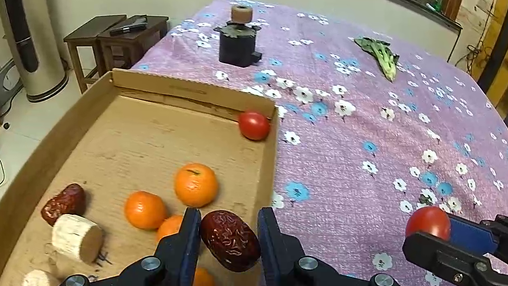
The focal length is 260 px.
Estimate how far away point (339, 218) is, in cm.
21.7
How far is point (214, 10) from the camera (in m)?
0.568
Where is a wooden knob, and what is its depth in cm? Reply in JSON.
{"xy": [242, 14], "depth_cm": 34.2}
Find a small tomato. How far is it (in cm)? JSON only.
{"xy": [254, 125], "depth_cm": 25.9}
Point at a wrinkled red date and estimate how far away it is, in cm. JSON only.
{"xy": [231, 246], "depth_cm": 10.3}
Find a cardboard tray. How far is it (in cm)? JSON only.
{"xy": [142, 87], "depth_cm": 28.5}
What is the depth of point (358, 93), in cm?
33.5
